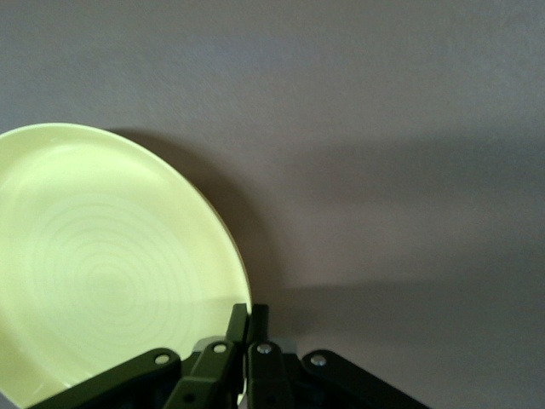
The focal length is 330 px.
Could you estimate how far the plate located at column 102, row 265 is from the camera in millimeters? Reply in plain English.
183 mm, roughly.

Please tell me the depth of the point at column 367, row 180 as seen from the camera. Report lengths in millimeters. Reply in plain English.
Roughly 158 mm.

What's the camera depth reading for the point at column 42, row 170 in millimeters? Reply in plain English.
Roughly 173 mm from the viewpoint.

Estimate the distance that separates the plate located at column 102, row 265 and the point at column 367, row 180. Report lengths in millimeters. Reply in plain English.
Roughly 150 mm.

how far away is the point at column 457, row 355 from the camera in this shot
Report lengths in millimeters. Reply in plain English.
170 mm from the camera.

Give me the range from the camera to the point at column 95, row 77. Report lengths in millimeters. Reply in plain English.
167 mm.

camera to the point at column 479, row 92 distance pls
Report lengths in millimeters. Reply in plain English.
I'd say 144 mm.

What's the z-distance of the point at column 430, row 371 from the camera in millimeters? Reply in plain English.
Depth: 174 mm.

